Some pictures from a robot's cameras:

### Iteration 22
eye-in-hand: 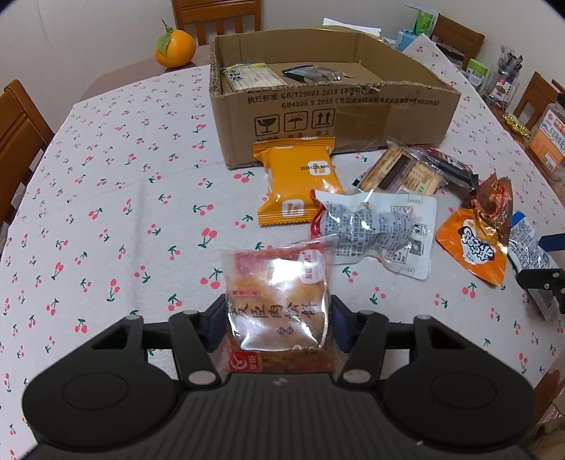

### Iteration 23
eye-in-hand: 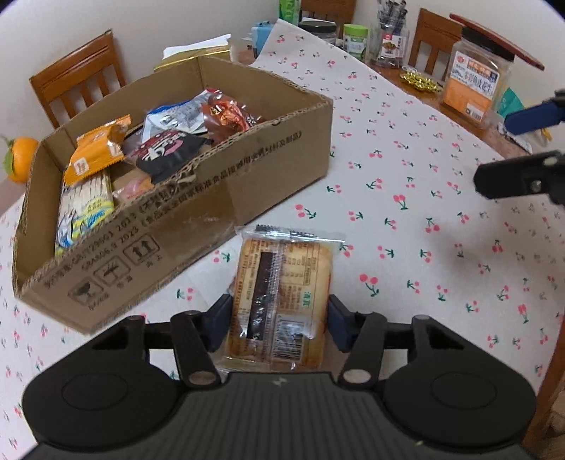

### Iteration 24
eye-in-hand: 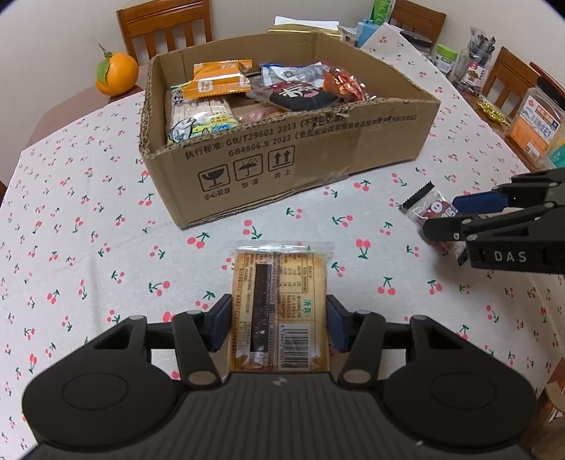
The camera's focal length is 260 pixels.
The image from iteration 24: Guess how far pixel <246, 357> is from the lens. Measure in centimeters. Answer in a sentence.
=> The distance between the lens and pixel <246, 357> is 12.6 cm.
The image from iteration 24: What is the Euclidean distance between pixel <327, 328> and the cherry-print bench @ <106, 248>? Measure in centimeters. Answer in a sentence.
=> Pixel <327, 328> and the cherry-print bench @ <106, 248> are 18.5 cm apart.
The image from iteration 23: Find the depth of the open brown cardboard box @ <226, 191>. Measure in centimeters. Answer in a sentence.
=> The z-distance from the camera to the open brown cardboard box @ <226, 191> is 16.1 cm.
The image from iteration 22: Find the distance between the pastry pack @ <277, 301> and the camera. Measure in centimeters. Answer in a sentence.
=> The distance from the camera to the pastry pack @ <277, 301> comes out to 13.2 cm.
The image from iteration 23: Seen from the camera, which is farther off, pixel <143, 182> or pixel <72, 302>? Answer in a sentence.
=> Of pixel <143, 182> and pixel <72, 302>, the camera is farther from pixel <143, 182>.
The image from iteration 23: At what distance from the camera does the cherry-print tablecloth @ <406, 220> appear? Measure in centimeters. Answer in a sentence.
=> In camera coordinates, the cherry-print tablecloth @ <406, 220> has a depth of 20.3 cm.
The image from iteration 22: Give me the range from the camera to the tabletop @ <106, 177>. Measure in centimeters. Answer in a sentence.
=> In camera coordinates, the tabletop @ <106, 177> has a depth of 23.1 cm.
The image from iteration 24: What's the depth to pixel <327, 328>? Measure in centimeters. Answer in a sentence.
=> The depth of pixel <327, 328> is 13.3 cm.
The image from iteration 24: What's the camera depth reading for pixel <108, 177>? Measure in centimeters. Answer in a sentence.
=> The camera is separated from pixel <108, 177> by 23.3 cm.
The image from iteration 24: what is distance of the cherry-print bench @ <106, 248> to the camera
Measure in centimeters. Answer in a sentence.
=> From where the picture was taken, the cherry-print bench @ <106, 248> is about 18.8 cm away.
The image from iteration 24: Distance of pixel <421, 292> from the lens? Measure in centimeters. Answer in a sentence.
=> The range from the camera to pixel <421, 292> is 17.3 cm.
